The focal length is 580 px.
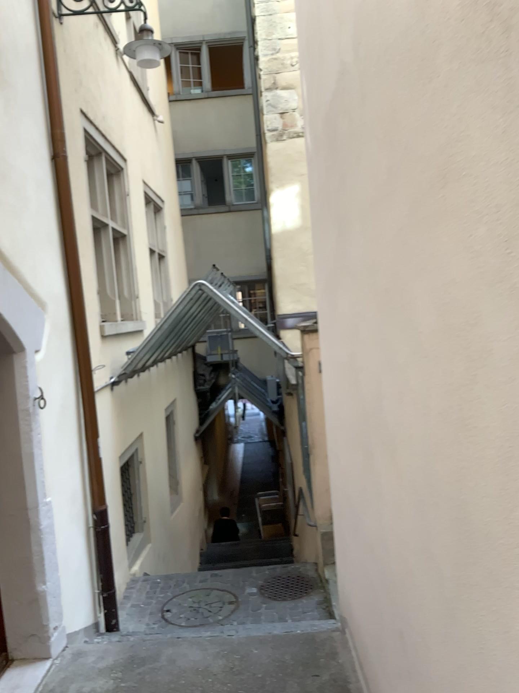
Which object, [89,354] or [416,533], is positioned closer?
[416,533]

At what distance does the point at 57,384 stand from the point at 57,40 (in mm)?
2427

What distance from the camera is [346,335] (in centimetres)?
262

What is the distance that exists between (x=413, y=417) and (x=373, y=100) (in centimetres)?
95

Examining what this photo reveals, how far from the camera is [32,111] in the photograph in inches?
138

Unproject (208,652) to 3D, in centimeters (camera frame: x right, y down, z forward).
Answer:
(-31, 181, 341)

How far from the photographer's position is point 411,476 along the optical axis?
1680 mm

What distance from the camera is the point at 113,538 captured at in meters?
4.58

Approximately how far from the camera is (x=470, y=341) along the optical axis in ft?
3.71

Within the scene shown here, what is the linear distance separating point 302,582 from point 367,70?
425 centimetres

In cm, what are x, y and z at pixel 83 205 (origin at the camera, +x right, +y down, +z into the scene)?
(-135, -106, 445)

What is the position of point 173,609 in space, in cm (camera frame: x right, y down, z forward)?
(-66, 198, 434)

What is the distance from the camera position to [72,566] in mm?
3779

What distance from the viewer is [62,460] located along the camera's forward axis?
3.89 meters

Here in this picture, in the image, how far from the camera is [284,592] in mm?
4629

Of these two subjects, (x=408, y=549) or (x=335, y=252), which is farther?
(x=335, y=252)

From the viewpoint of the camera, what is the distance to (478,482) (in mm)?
1141

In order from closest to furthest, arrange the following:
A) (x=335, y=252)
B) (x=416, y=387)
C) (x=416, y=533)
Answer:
1. (x=416, y=387)
2. (x=416, y=533)
3. (x=335, y=252)

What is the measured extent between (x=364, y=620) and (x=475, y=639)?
5.03 ft

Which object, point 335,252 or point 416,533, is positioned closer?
point 416,533

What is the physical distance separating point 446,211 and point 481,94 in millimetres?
265

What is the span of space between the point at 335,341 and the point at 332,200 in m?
0.69

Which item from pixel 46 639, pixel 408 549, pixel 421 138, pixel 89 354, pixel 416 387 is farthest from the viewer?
pixel 89 354
